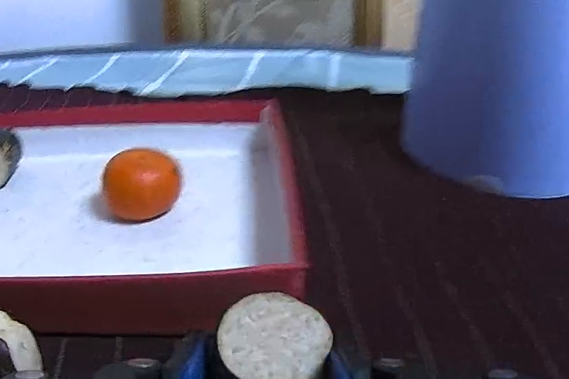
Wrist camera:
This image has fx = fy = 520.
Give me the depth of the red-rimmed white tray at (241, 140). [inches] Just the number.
13.5

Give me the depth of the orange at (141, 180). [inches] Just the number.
10.0

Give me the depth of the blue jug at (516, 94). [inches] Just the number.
10.8

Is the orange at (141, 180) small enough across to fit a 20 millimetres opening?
No

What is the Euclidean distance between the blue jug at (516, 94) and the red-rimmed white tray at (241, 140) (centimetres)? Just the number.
18.1

